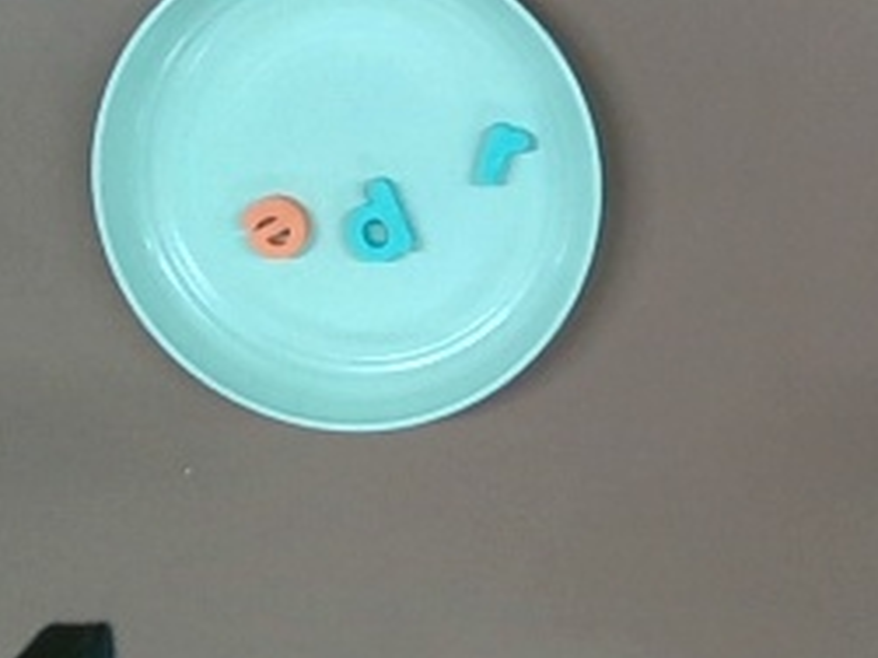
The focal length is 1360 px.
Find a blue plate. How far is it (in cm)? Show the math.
Position in the image: (348, 75)
Opposite edges: (92, 180), (599, 180)
Size in pixels = 599 - 92 = 507 px
Actual size ≈ 19.9 cm
Depth = focal length · actual size / size in pixels = 1360 · 19.9 / 507 = 53.4 cm
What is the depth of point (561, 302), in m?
0.533
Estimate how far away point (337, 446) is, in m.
0.574
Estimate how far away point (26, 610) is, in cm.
59.5
